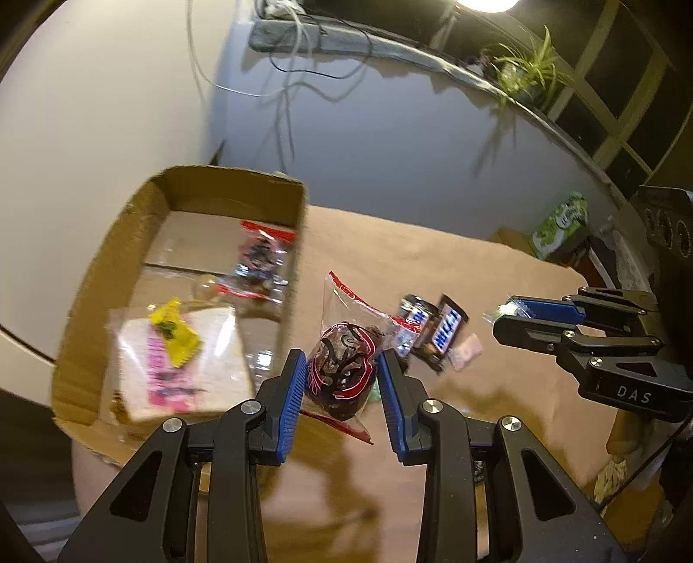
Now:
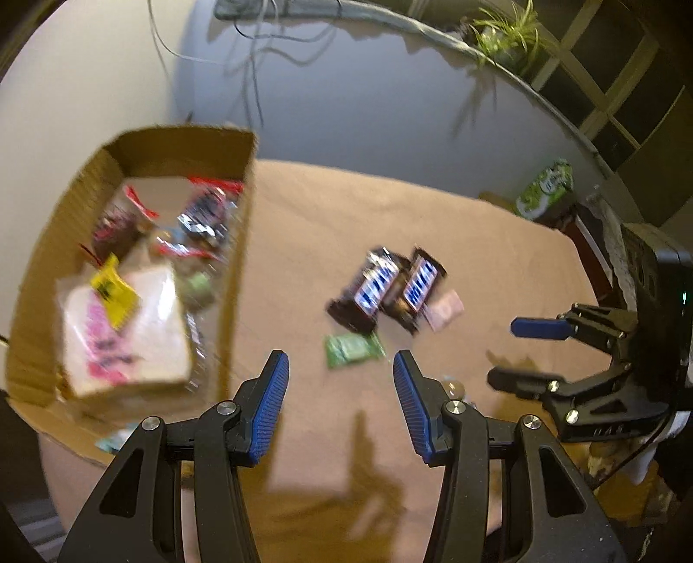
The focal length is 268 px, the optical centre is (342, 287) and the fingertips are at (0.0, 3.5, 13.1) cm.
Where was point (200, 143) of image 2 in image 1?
[249, 187]
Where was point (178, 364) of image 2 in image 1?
[240, 397]
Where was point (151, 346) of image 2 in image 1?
[213, 379]
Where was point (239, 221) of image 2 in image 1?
[290, 266]
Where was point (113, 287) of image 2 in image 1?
[175, 324]
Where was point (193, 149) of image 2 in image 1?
[242, 192]
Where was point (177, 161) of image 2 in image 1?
[224, 201]
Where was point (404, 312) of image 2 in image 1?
[432, 354]
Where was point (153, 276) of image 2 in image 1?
[213, 315]
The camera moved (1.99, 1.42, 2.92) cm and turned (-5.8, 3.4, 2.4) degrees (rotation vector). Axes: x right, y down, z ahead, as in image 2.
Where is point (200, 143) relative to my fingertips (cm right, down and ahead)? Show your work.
Same point in image 1: (249, 187)
Lens distortion: too large to triangulate
Estimated depth ≈ 19.4 cm
Right of the camera ≈ -13.0 cm
Down from the camera ≈ -13.3 cm
Offset = (right, down, depth) − fingertips = (-13.0, -13.3, 19.4) − (0.0, 3.5, 13.1) = (-13.0, -16.8, 6.3) cm
Between the fingers? no
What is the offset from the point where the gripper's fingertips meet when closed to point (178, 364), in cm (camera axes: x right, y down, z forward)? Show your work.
Same point in image 1: (240, 397)
Lens distortion: too large to triangulate
Estimated depth ≈ 12.7 cm
Right of the camera ≈ -9.3 cm
Down from the camera ≈ 4.3 cm
Offset = (right, down, depth) − fingertips = (-9.3, 4.3, 12.7) − (0.0, 3.5, 13.1) = (-9.3, 0.8, -0.4) cm
Between the fingers? no
